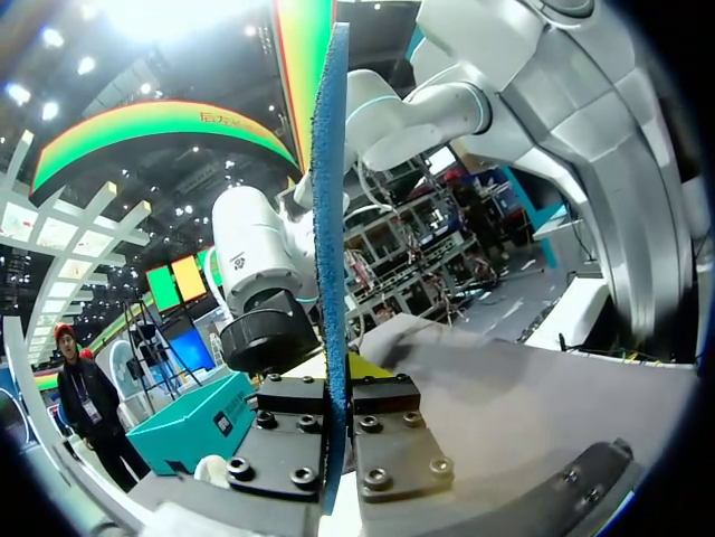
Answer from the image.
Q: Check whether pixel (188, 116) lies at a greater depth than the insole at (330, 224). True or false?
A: true
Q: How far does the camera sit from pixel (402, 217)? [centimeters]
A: That's 251.9cm.
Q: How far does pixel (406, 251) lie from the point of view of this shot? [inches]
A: Approximately 97.1in.
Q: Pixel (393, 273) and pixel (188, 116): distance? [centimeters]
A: Roughly 443.5cm in a straight line.
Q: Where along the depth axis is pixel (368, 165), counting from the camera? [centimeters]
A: About 37.1cm.
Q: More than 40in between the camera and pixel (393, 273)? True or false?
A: true
